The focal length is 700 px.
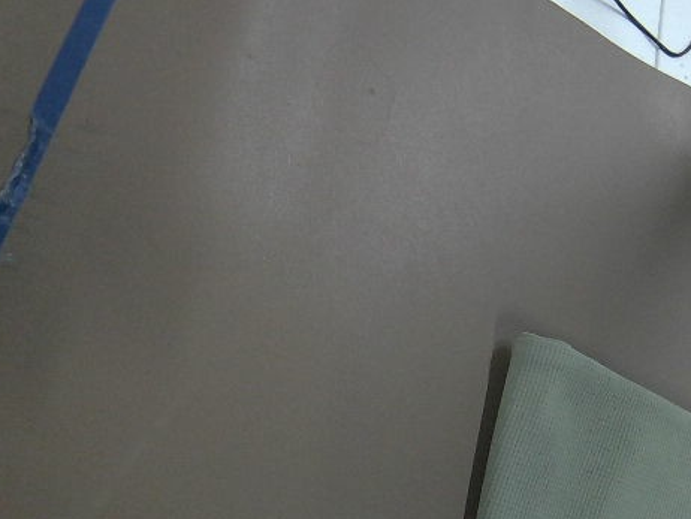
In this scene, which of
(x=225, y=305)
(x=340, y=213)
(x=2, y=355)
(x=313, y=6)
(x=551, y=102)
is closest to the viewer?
(x=2, y=355)

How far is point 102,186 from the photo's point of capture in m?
0.265

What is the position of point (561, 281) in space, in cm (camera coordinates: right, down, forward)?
(11.2, 1.2, 35.7)

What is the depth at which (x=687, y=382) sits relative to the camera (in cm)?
38.1

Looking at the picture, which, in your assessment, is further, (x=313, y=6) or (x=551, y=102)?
(x=551, y=102)

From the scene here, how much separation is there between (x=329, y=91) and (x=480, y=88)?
8.9cm

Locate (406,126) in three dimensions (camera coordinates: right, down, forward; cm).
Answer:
(2.9, -6.4, 33.7)

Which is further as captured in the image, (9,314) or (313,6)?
(313,6)

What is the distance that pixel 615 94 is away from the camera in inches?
16.21

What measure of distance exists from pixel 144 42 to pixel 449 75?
15.1 cm

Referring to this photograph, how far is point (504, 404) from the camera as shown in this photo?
12.60 inches

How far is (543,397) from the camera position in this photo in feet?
1.078

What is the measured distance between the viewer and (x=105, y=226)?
0.857ft

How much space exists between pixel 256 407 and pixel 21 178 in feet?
0.393

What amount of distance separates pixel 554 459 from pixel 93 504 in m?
0.205

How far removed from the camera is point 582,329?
1.168 feet

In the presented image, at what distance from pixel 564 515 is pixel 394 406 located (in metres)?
0.102

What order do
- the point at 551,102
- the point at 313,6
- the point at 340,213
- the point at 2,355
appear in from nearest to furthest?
the point at 2,355 < the point at 340,213 < the point at 313,6 < the point at 551,102

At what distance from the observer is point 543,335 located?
34.4 centimetres

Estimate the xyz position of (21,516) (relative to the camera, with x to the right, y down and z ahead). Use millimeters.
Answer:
(-105, 84, 225)

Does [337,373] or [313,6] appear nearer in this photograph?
[337,373]

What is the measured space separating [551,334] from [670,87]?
19.7 cm

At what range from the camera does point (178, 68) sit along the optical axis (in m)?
0.291
